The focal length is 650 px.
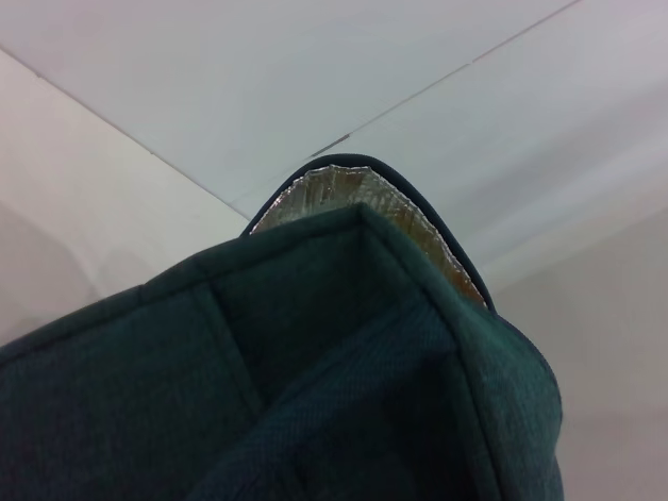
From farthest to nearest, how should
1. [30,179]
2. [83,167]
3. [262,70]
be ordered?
1. [262,70]
2. [83,167]
3. [30,179]

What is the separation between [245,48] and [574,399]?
4.543 ft

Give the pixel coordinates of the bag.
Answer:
[315, 399]

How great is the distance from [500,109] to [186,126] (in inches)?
14.58

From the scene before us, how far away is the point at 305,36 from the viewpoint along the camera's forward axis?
48.9 cm

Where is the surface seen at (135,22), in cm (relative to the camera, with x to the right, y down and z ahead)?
(-12.5, -14.4, 41.2)

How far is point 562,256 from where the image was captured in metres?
1.598

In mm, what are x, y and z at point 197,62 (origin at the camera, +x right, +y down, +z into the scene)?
(-97, -134, 465)

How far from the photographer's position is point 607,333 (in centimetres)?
160.1

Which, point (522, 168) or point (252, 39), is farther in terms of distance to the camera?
point (522, 168)

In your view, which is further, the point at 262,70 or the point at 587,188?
the point at 587,188

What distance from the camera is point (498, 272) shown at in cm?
143.6

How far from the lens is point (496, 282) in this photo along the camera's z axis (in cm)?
150.8

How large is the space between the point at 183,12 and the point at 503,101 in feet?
1.340

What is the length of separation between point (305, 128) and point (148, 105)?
6.24 inches

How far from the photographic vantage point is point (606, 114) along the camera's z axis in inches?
34.46

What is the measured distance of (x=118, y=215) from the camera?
1.424 feet

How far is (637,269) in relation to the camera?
5.299 feet
